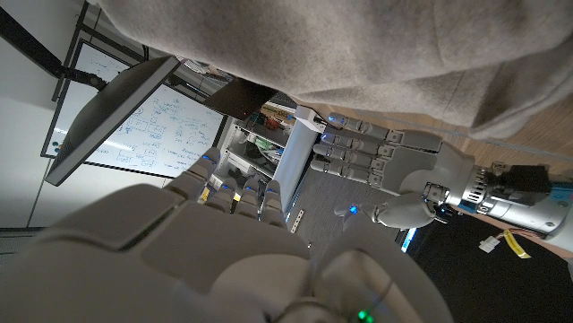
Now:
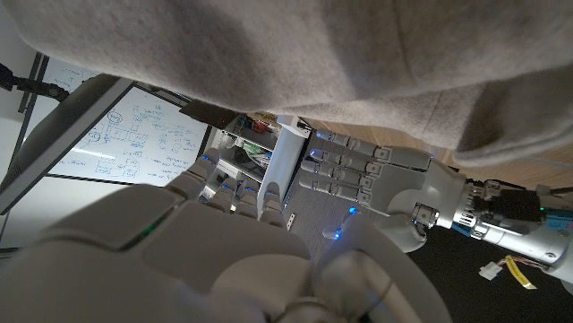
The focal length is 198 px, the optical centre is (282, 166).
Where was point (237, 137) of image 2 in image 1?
[250, 133]
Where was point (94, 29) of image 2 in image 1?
[187, 22]
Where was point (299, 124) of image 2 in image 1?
[315, 118]
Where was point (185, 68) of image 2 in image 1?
[252, 55]
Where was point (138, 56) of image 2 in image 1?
[216, 44]
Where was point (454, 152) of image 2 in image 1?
[469, 128]
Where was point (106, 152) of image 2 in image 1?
[127, 142]
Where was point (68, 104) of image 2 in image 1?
[109, 92]
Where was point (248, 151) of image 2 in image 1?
[260, 146]
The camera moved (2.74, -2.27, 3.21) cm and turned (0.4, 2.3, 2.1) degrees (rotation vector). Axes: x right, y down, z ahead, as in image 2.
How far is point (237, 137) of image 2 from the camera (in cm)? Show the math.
In image 1: (250, 133)
Lens distortion: small
With the camera's turn undone = (250, 133) rotated by (-0.4, -2.3, -2.1) degrees = (241, 136)
Parallax in x = 241 - 237 = 4 px, too small to triangulate
Depth by eye ~ 211.2 cm
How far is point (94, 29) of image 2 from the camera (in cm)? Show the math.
In image 1: (187, 22)
Lens distortion: small, but non-square pixels can throw off triangulation
Depth by eye ~ 11.5 cm
